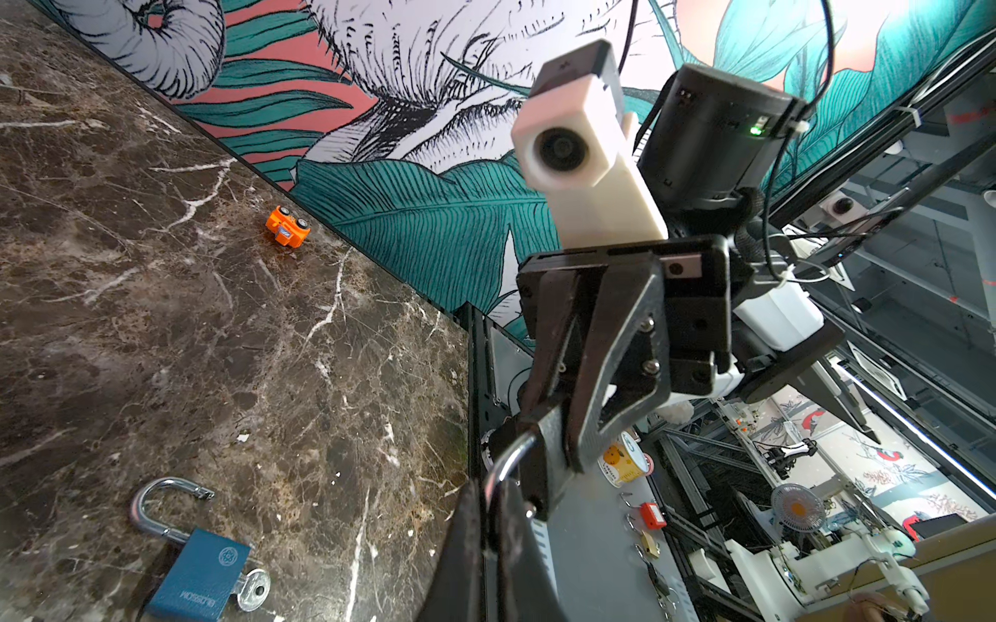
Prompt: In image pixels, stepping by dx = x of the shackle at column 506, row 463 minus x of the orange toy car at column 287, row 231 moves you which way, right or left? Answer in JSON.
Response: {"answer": "right"}

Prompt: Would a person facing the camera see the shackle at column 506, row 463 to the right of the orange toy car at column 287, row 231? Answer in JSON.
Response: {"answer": "no"}

